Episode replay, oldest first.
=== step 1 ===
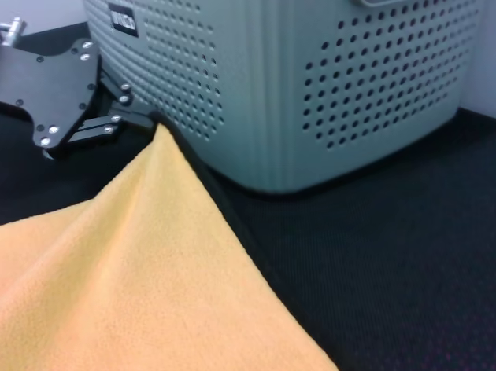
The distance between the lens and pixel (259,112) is 0.292 m.
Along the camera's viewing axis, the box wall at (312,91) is 0.287 m out.
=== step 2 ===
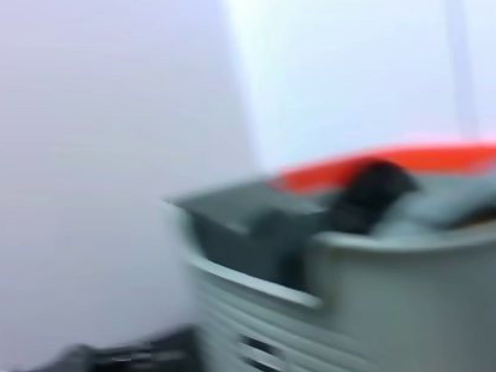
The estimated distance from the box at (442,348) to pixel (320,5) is 0.574 m.
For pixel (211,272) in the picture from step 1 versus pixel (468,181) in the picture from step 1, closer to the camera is pixel (211,272) in the picture from step 1.
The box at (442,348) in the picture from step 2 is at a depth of 0.315 m.
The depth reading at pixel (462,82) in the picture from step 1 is 0.387 m.
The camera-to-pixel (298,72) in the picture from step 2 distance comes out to 0.873 m.
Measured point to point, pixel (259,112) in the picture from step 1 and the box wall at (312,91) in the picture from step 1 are 0.034 m apart.
